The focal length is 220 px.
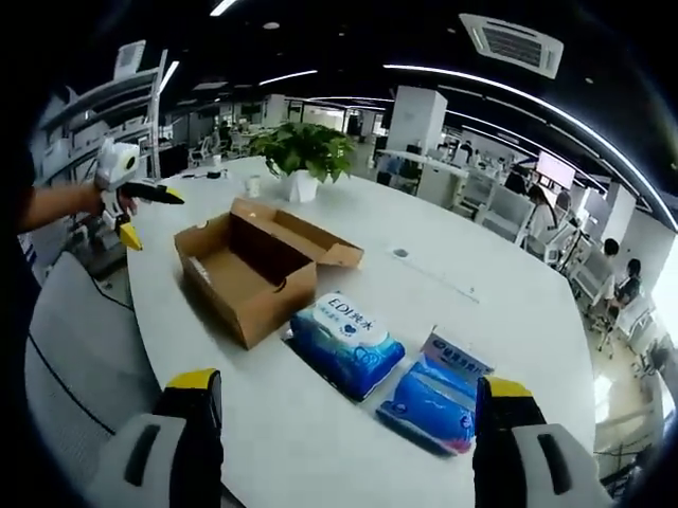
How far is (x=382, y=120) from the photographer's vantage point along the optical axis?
501.1cm

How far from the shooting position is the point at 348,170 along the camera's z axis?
71.3cm

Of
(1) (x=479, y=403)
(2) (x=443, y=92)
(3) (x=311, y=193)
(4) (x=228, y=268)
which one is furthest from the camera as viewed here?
(2) (x=443, y=92)

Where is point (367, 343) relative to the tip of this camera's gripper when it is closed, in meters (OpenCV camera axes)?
(0.009, 0.030, 0.135)

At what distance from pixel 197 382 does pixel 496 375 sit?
1.387 ft

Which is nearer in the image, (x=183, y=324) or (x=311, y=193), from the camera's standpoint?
(x=183, y=324)

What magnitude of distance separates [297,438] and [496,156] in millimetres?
6966

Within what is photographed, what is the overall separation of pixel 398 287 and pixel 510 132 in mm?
6816

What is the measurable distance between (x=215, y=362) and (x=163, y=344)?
0.365ft

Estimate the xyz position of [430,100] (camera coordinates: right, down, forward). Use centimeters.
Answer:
(191.3, -414.1, 389.7)

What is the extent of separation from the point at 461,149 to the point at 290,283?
5.705 meters

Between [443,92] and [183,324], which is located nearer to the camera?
[183,324]

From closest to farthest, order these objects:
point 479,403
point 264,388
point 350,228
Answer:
1. point 479,403
2. point 264,388
3. point 350,228

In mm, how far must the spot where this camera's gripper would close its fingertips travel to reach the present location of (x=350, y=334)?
141

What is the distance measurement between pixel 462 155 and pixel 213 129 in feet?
21.910

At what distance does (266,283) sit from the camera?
1.364 feet

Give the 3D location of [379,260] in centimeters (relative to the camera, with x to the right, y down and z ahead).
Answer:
(7.1, -3.0, 53.9)

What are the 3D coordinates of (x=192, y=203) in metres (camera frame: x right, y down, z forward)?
(-0.640, -0.282, 0.709)

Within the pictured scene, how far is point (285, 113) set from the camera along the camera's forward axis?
531.3 cm

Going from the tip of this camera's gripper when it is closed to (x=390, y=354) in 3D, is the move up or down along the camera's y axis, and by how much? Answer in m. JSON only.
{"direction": "down", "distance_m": 0.049}

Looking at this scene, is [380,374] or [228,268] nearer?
[380,374]

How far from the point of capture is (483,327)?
0.398 m

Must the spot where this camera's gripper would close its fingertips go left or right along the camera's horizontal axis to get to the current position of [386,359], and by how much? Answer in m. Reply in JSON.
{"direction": "right", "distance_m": 0.034}

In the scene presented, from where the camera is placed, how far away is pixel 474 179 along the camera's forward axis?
2.514 metres

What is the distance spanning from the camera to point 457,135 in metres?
5.043

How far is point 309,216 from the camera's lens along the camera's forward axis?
693 millimetres

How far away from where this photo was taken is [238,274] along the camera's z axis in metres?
0.423
